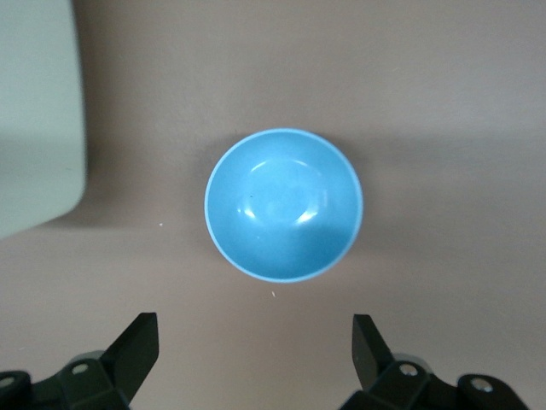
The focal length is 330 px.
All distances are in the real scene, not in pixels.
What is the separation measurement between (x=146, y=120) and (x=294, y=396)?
1.140 ft

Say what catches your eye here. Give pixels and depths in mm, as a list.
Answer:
- blue bowl (284, 206): 328 mm

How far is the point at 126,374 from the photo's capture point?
0.400 feet

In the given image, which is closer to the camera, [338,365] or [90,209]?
[90,209]

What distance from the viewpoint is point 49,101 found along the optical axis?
0.252 metres

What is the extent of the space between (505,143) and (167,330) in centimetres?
40.5

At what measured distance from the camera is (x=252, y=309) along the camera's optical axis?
0.364 m

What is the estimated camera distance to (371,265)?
35.2 centimetres

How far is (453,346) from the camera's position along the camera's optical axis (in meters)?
0.371

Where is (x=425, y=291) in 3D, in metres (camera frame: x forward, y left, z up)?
(0.357, -0.162, -0.090)

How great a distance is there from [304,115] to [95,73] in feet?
0.663

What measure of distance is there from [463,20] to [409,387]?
330mm

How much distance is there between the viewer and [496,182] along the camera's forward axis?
33.1 centimetres

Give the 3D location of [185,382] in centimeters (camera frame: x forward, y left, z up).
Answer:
(38.4, 10.6, -20.3)

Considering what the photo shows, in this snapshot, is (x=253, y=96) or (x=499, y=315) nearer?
(x=253, y=96)

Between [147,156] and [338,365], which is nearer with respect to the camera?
[147,156]

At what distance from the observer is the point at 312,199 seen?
32.4cm

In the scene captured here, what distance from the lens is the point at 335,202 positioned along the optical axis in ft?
1.026
